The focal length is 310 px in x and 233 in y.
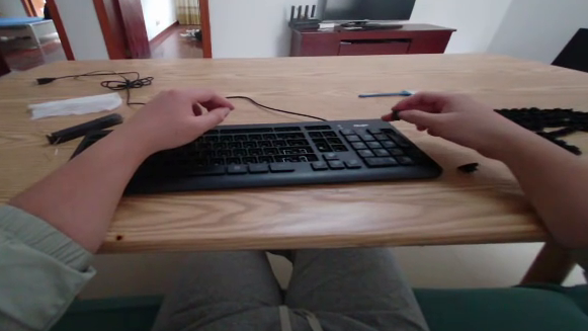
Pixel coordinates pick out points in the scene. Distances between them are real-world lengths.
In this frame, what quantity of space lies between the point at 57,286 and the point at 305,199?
0.224m

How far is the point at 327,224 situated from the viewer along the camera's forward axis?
1.030 feet

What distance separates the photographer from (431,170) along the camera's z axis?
15.50 inches

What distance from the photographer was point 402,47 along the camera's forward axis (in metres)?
2.434

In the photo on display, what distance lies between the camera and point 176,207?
0.308 m

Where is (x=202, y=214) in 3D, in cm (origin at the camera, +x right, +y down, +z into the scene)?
(-9.0, 6.2, 30.4)

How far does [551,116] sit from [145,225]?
24.57 inches

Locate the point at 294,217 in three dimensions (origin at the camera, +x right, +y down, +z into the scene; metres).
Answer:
(-0.003, 0.062, 0.316)

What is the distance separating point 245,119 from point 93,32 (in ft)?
8.615

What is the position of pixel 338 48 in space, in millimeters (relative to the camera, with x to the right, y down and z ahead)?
(330, -1150, 2284)

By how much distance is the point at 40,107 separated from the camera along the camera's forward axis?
46.0 cm

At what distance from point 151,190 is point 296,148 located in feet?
0.600

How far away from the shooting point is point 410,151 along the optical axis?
40.8 centimetres

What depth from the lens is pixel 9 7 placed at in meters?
4.646

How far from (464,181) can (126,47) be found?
3142 millimetres

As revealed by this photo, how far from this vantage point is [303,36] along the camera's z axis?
2163mm

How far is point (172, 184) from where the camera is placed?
1.075 ft
